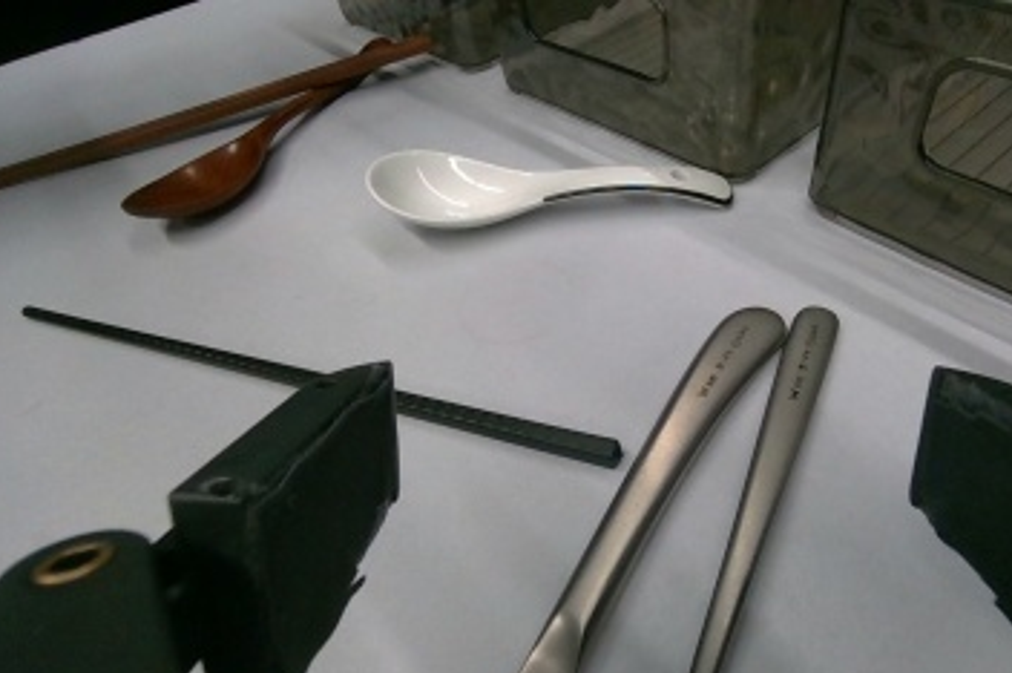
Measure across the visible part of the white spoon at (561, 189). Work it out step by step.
Real size ≈ 13.3 cm
Edge pixels: (369, 189), (731, 189)
Apparent size = 731 - 369 = 362 px
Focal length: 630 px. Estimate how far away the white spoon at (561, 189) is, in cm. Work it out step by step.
Distance from the camera = focal length × real size / apparent size = 630 × 13.3 / 362 = 23.1 cm
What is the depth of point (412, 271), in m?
0.227
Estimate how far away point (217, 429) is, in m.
0.189
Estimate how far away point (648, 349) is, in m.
0.187
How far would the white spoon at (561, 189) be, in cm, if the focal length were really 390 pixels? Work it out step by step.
Distance from the camera = focal length × real size / apparent size = 390 × 13.3 / 362 = 14.3 cm
